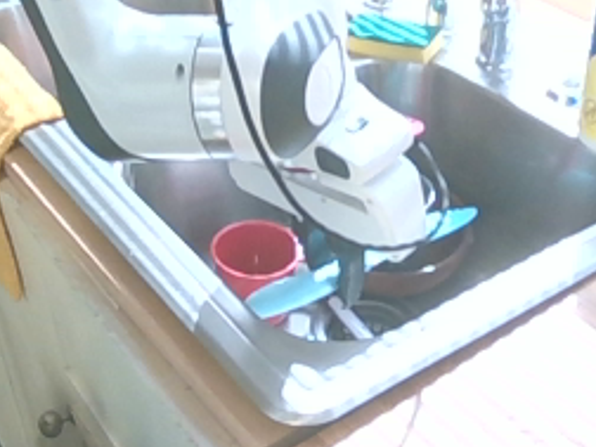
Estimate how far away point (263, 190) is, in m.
0.804
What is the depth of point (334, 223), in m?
0.755
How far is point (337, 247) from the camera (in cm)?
78.8
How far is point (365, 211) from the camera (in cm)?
71.5
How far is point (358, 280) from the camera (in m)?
0.826
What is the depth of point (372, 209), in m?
0.702
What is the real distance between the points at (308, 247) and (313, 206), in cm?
6.9
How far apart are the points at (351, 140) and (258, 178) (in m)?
0.144
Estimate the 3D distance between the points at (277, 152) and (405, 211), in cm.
14.7
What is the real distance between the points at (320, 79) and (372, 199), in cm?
11.9
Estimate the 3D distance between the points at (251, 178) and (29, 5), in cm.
29.2
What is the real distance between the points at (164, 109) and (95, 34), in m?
0.063
